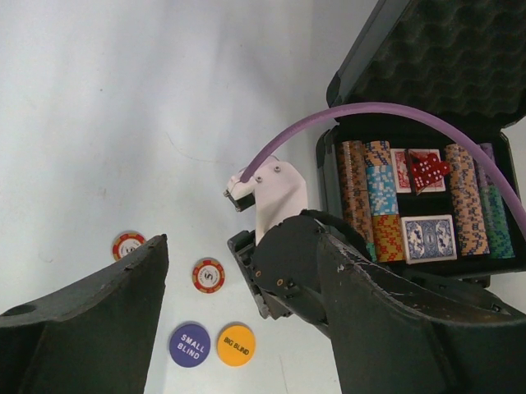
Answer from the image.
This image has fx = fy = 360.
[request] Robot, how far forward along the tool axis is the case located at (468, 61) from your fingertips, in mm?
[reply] 315
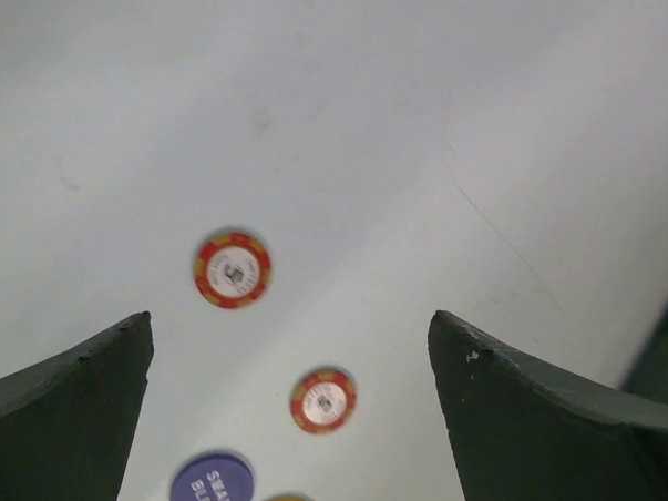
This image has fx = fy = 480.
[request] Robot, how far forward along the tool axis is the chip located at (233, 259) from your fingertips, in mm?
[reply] 79
